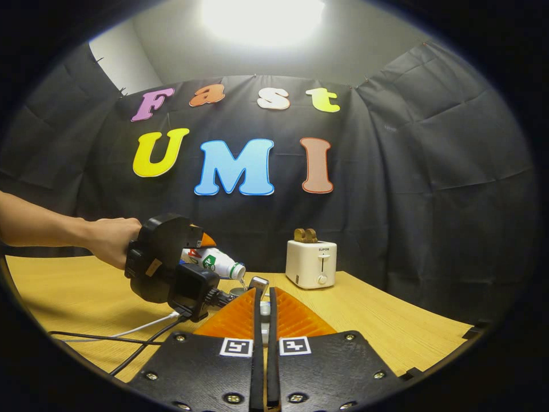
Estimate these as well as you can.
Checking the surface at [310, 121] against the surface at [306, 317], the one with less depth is the surface at [306, 317].
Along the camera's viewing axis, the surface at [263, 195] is 78.5 cm out.
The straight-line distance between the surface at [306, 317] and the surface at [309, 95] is 125.6 cm.
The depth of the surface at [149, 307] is 26.9 cm.
